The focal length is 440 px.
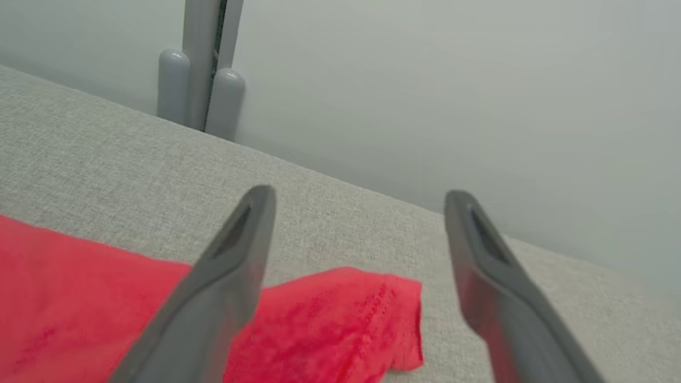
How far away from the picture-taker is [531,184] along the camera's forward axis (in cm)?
58.8

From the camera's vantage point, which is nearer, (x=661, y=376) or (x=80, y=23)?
(x=661, y=376)

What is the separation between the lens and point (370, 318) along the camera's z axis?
0.198 m

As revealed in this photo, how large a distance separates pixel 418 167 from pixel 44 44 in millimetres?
517

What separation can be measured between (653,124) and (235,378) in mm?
548

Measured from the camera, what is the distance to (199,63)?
0.558m

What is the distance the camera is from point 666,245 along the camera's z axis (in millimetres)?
614

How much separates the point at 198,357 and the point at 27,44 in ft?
2.191

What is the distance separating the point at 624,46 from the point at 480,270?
1.605ft

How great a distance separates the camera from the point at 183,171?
0.935ft

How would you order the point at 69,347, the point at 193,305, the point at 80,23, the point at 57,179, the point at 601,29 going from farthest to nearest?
the point at 80,23, the point at 601,29, the point at 57,179, the point at 69,347, the point at 193,305

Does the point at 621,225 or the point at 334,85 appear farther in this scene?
the point at 621,225

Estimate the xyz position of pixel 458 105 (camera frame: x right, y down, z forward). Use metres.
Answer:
(0.146, -0.107, 0.530)

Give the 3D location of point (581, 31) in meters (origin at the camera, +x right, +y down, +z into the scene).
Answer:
(0.257, -0.171, 0.444)

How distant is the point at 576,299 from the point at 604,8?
12.02 inches

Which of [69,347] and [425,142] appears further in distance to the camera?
[425,142]

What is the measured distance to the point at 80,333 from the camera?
7.34 inches

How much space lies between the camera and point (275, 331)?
0.180 m

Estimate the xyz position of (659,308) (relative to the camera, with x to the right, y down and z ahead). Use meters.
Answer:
(0.265, 0.098, 0.348)

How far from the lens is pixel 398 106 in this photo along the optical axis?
1.793 feet

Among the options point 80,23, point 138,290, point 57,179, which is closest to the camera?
point 138,290

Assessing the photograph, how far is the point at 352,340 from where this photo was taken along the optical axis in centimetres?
19.5

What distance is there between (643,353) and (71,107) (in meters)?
0.431
